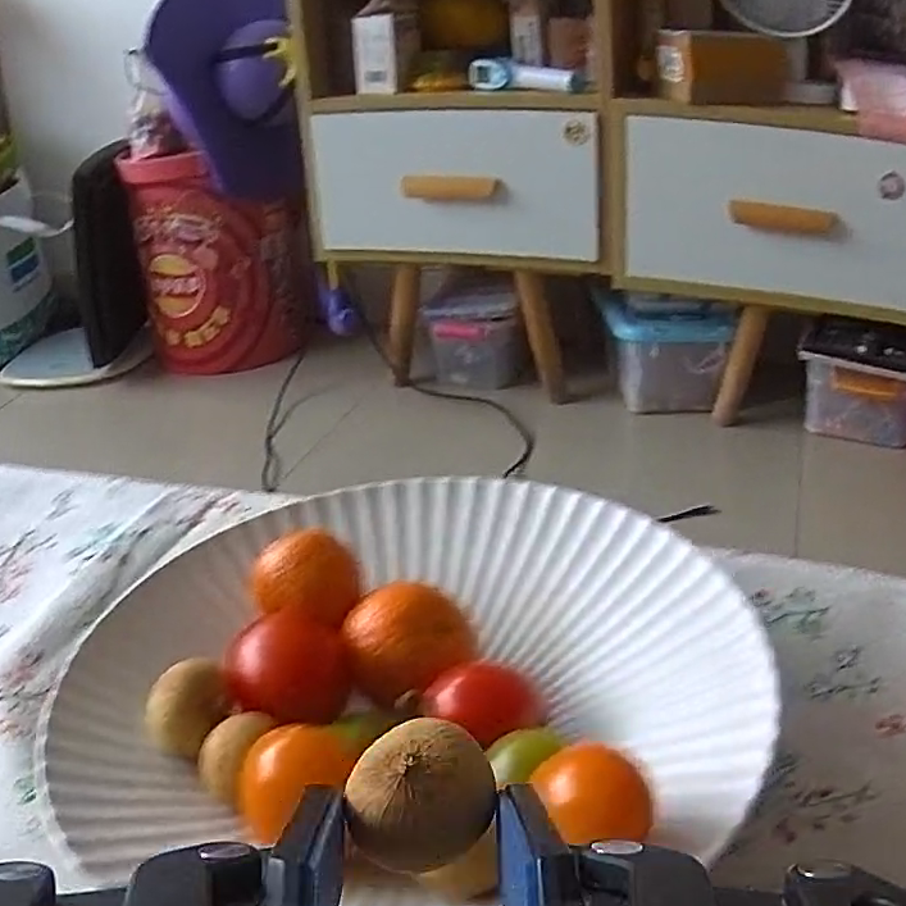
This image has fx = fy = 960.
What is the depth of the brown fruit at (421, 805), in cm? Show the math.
Actual size ≈ 2.2 cm
Edges: (398, 726), (440, 865)
Size in pixels = √((440 - 398)² + (865 - 726)²) = 145 px
Depth = focal length × actual size / size in pixels = 960 × 2.2 / 145 = 14.6 cm
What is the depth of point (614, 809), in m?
0.201
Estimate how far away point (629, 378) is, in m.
1.191
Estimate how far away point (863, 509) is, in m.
0.998
